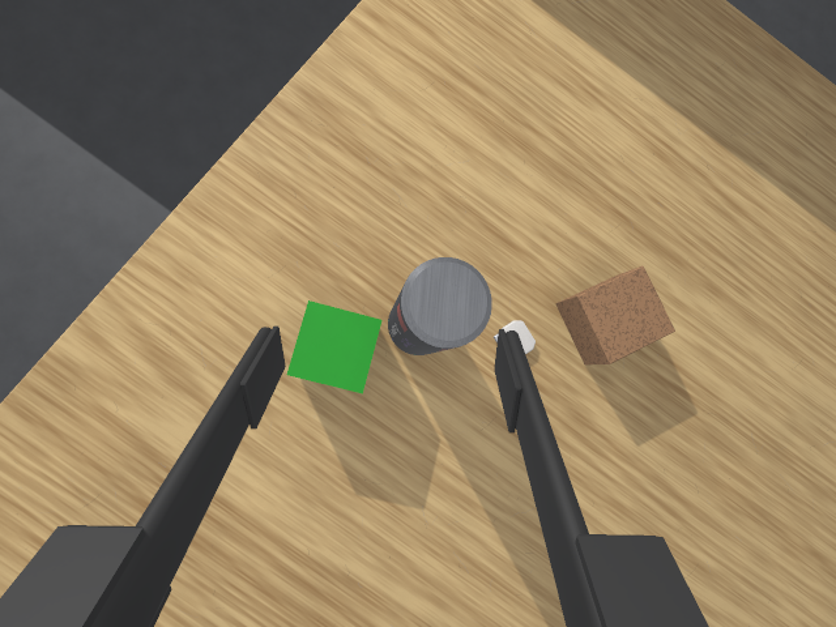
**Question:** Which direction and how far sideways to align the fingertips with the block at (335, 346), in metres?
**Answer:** Left 0.052 metres

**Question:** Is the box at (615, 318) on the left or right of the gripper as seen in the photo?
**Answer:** Right

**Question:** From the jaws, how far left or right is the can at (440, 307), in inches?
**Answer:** Right 0.8 inches

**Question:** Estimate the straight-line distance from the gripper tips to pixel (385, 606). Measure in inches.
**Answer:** 11.9 inches

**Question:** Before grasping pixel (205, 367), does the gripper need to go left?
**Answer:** Yes

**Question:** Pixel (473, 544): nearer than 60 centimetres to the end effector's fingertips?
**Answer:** Yes

